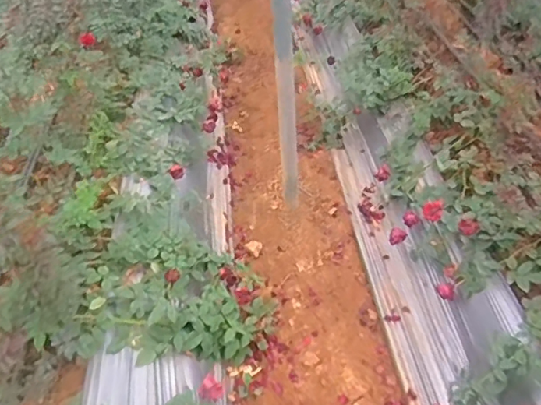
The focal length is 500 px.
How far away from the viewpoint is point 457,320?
4.960 feet

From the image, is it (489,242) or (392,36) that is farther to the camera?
(392,36)

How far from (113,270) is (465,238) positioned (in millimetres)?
1059

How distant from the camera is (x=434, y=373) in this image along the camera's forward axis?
4.761ft

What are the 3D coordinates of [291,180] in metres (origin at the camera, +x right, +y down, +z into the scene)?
(0.078, -0.086, 1.908)

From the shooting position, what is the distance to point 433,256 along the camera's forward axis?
5.388 feet

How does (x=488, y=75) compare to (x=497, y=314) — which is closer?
(x=497, y=314)

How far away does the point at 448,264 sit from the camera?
5.219 ft

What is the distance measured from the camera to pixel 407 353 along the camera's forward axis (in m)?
1.528

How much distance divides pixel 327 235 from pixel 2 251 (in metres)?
1.182

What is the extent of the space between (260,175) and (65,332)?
115.9 cm

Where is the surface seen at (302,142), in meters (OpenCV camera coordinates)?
(0.151, -0.290, 2.386)

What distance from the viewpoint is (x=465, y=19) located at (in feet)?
8.172

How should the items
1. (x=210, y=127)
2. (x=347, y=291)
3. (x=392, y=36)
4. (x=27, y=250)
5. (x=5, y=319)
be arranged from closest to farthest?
(x=27, y=250)
(x=5, y=319)
(x=347, y=291)
(x=210, y=127)
(x=392, y=36)

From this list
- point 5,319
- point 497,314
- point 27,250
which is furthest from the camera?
point 497,314

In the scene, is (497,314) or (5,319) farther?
(497,314)

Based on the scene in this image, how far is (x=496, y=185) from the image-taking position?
1.538 meters

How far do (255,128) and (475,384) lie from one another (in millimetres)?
1590

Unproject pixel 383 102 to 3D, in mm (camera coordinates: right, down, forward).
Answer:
(475, -423, 2107)

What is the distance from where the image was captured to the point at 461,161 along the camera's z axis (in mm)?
1663

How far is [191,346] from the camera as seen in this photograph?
1350 millimetres

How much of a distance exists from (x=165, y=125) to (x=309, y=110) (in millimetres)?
710

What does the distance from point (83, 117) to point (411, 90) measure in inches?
49.52
